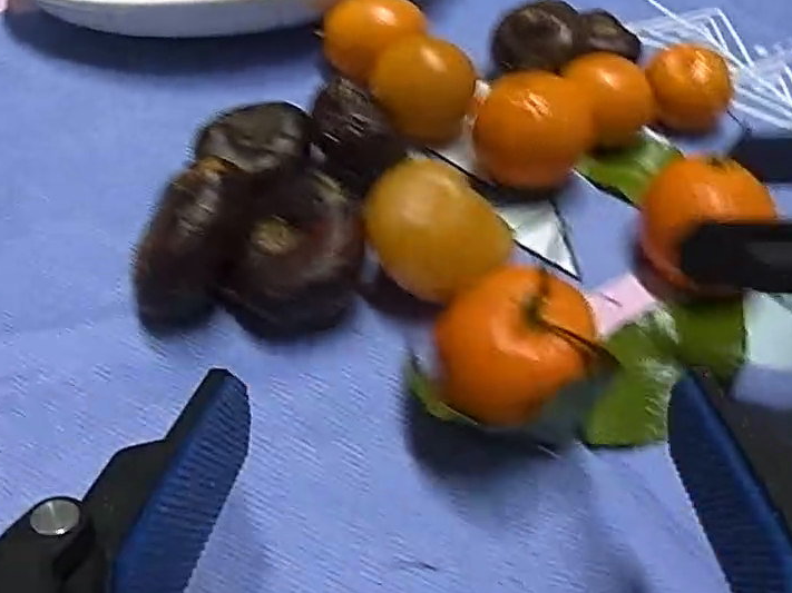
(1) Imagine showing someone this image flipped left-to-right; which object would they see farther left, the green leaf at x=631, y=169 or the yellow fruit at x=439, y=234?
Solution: the green leaf
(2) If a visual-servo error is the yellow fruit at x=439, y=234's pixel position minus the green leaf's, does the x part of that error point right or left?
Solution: left
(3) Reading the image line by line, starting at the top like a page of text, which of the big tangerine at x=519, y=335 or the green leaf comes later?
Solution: the big tangerine
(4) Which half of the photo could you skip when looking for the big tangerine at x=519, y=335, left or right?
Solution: left
